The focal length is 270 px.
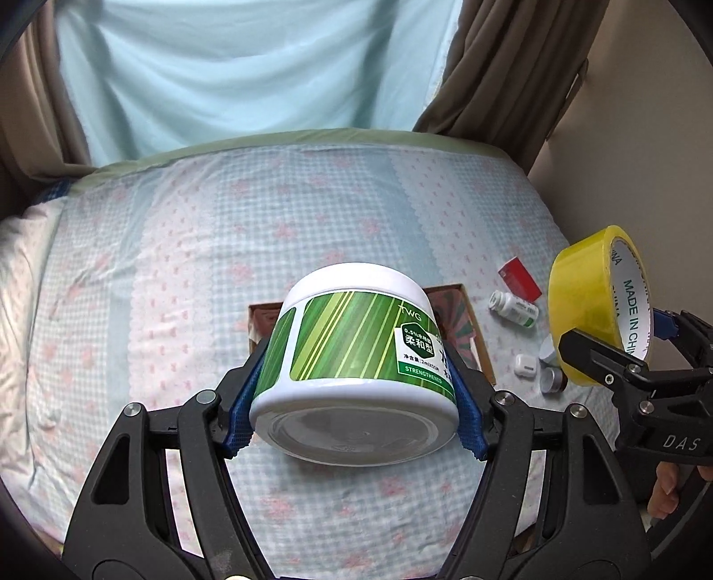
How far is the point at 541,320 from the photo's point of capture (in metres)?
0.496

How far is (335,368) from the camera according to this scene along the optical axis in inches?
2.80

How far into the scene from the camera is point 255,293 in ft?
1.423

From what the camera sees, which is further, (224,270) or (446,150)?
(446,150)

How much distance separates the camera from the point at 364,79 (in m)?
0.743

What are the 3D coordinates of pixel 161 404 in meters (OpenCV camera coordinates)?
(-0.306, 0.206, 0.312)

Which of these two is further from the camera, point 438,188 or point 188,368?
point 438,188

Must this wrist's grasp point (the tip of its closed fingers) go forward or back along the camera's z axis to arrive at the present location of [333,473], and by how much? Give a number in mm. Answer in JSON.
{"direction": "forward", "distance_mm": 185}

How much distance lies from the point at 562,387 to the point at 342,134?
79.3 centimetres

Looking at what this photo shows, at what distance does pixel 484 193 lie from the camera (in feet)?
2.134

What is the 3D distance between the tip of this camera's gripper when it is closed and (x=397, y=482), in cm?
34.1

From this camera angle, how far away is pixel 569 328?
104mm

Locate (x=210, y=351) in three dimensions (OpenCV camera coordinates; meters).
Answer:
(-0.230, 0.123, 0.374)

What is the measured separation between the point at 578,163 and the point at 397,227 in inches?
29.49

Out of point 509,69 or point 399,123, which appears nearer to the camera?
point 509,69

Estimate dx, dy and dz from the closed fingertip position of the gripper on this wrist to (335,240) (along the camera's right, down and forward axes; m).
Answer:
(-0.039, -0.095, 0.376)

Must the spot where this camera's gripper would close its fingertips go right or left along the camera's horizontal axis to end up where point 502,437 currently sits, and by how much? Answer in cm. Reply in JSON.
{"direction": "right", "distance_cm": 4.0}

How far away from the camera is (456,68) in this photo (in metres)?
0.576

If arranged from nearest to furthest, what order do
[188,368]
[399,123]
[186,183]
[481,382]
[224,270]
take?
1. [481,382]
2. [188,368]
3. [224,270]
4. [186,183]
5. [399,123]

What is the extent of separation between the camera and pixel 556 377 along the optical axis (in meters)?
0.389

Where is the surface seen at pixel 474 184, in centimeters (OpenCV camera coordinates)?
(31.4, -23.4, 65.8)

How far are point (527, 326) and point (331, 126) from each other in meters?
0.881

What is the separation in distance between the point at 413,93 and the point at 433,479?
1.092 meters

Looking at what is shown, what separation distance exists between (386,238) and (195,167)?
48.4 cm

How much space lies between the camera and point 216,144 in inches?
23.27

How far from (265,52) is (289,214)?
0.557 metres

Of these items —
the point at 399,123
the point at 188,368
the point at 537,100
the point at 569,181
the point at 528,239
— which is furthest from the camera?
the point at 399,123
